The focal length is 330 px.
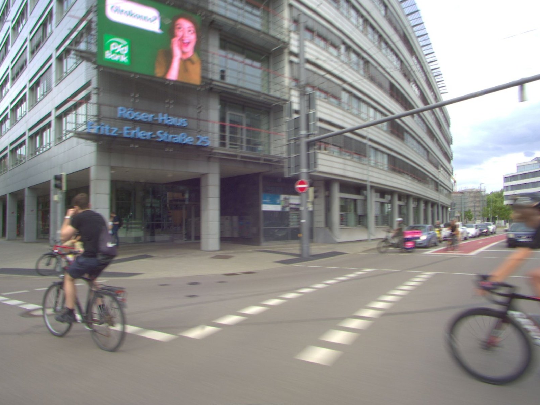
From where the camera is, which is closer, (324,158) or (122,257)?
(122,257)

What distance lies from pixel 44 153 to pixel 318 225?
18.2 m

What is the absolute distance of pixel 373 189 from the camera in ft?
91.1

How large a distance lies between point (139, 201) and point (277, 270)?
11515 mm

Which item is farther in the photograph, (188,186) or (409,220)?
(409,220)

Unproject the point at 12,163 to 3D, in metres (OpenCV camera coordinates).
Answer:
(-21.07, -3.09, 26.07)

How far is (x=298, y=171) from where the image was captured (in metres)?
17.0

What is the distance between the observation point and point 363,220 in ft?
92.5

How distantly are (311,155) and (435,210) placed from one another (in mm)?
42941

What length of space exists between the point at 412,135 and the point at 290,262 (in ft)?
92.0

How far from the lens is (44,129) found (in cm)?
2044

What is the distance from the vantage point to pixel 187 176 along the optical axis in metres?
17.8

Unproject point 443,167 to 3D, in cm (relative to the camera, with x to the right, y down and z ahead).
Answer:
(2929, -561, 5780)

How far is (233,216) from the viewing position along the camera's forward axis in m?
21.9

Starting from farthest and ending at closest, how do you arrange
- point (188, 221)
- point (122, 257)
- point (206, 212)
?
1. point (188, 221)
2. point (206, 212)
3. point (122, 257)

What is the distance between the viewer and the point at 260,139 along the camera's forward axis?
20.9 m

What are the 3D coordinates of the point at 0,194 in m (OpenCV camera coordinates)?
(-24.53, -0.70, 28.85)

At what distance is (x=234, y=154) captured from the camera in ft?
55.5

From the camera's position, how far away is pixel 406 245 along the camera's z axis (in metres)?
17.7

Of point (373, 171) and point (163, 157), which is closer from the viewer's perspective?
point (163, 157)

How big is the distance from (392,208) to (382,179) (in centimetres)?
560

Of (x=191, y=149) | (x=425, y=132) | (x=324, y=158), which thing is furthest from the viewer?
(x=425, y=132)

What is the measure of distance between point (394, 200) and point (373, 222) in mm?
6206
